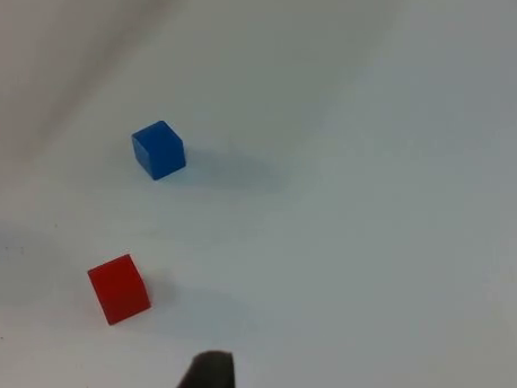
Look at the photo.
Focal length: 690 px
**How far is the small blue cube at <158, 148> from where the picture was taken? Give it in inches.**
Approximately 20.4 in.

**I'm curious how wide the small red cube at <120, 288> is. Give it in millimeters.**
Looks like 31 mm.

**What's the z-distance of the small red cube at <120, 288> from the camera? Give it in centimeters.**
Depth: 43.9 cm.

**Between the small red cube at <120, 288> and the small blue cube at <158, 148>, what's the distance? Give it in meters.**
Looks like 0.125 m.

